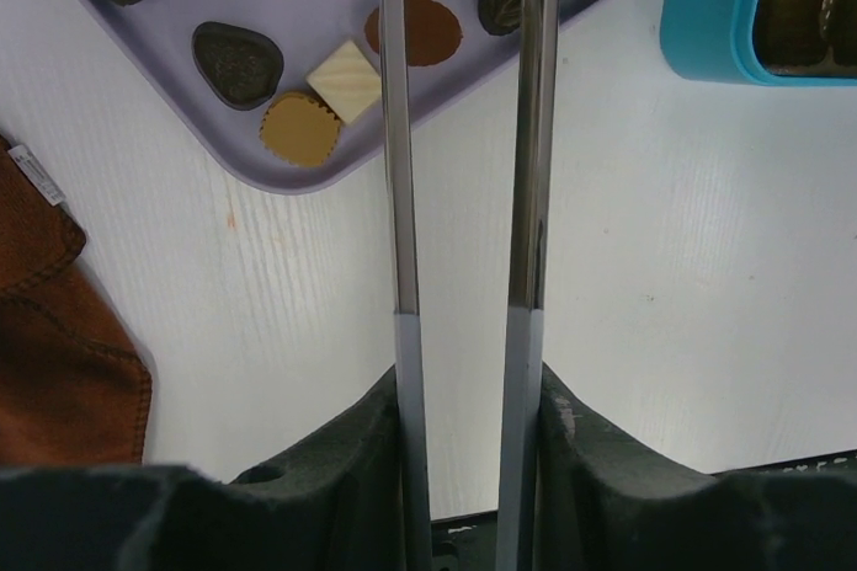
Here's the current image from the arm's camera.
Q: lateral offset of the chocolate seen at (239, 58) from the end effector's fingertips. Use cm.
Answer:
About 8.6 cm left, I think.
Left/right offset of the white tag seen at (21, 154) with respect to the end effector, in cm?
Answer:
About 17.6 cm left, I think.
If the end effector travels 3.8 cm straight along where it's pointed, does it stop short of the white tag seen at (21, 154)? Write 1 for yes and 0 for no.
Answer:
1
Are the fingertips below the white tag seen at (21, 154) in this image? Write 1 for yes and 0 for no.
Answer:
1.
